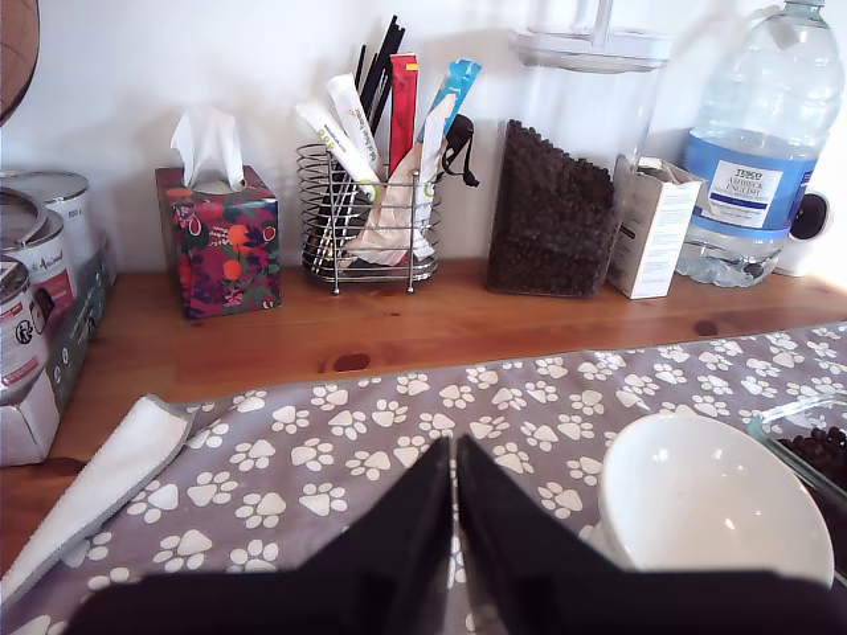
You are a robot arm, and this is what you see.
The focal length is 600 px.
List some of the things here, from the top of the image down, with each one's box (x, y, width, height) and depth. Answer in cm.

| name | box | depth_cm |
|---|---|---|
| large plastic water bottle | [676, 0, 168, 287] | 72.1 |
| clear kibble container | [487, 25, 181, 273] | 74.7 |
| red treat packet | [389, 54, 29, 122] | 55.8 |
| blue treat packet | [417, 60, 65, 83] | 55.9 |
| wire basket | [296, 144, 145, 151] | 64.5 |
| white cardboard box | [607, 157, 97, 142] | 66.8 |
| floral tissue box | [155, 165, 126, 154] | 57.8 |
| food can | [0, 171, 98, 100] | 54.2 |
| food can | [0, 187, 77, 136] | 45.8 |
| white cardboard box | [0, 250, 114, 217] | 40.6 |
| food can | [0, 255, 53, 150] | 40.3 |
| gray paw print mat | [1, 323, 846, 312] | 42.3 |
| clear kibble container | [749, 392, 98, 194] | 52.2 |
| white bowl | [592, 414, 242, 172] | 37.6 |

